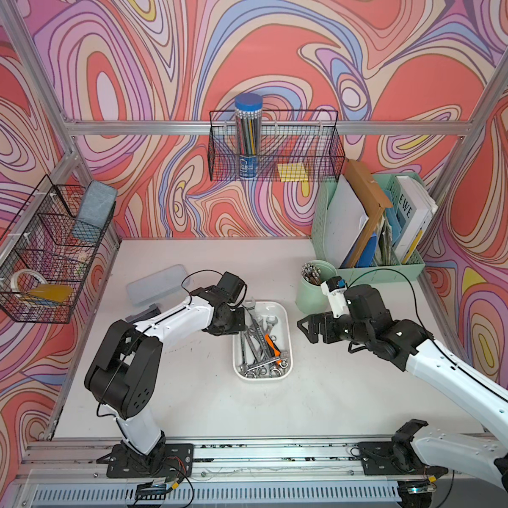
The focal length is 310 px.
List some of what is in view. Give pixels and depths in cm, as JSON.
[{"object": "black wire side basket", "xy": [50, 250], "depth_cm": 81.9}, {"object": "blue folder", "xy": [366, 256], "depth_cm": 102.0}, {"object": "yellow sticky notes", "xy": [294, 172], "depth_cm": 93.3}, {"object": "blue capped pencil tube", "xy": [248, 125], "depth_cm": 75.5}, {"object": "grey blue sponge", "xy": [96, 210], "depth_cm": 82.7}, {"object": "white book", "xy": [420, 206], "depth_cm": 95.4}]
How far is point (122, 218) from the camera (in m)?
1.190
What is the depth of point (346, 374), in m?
0.892
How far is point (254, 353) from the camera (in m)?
0.913
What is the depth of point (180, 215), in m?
1.185
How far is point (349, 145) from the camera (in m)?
0.985
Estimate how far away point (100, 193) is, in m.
0.819
